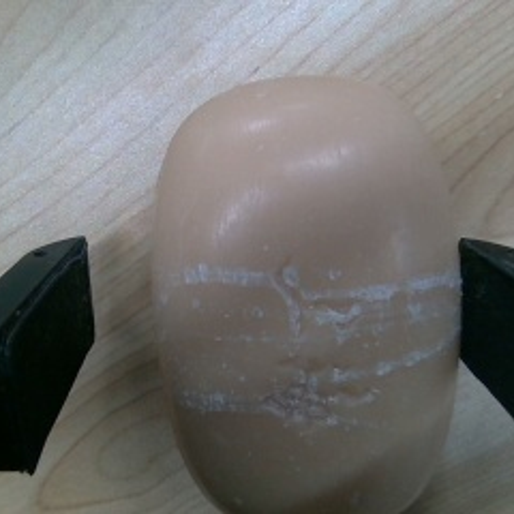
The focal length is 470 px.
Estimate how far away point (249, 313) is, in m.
0.071
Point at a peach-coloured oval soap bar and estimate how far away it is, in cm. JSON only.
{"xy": [307, 266], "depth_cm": 6.9}
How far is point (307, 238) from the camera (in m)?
0.069
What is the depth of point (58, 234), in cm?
10.7
